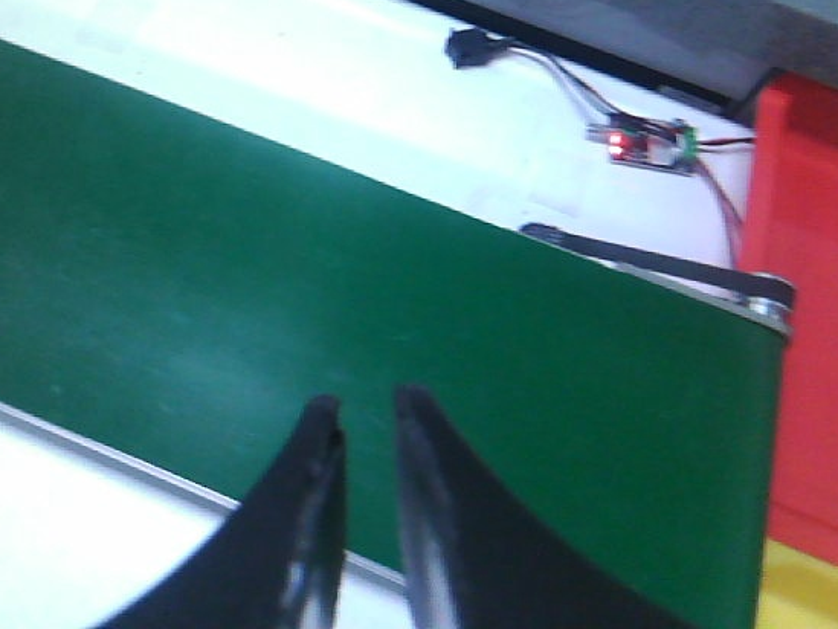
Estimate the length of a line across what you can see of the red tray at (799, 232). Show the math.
Actual size ≈ 24.4 cm
Opposite edges: (796, 77), (796, 547)
Apparent size = 547 − 77 = 470 px
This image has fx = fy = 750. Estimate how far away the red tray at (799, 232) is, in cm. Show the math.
Depth = focal length × actual size / apparent size = 750 × 24.4 / 470 = 38.9 cm
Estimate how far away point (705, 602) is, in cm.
27.0
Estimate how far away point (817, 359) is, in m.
0.385
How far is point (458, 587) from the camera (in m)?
0.067
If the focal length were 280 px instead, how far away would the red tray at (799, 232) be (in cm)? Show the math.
Depth = focal length × actual size / apparent size = 280 × 24.4 / 470 = 14.5 cm
